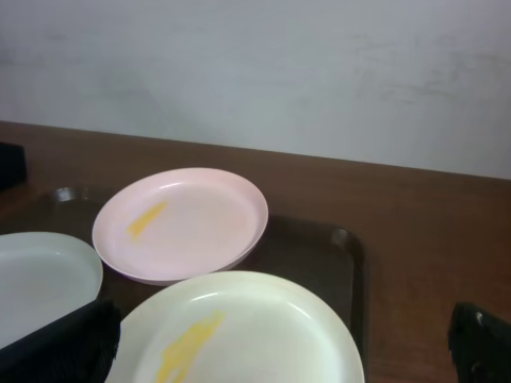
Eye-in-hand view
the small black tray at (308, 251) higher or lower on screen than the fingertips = higher
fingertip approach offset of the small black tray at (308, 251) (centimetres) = 25.5
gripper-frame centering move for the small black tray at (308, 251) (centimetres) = right 2.8, down 15.4
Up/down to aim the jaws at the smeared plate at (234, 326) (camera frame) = down
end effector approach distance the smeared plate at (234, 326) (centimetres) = 14.6
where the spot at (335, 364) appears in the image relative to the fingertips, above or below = below
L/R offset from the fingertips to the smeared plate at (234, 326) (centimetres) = left 4.1
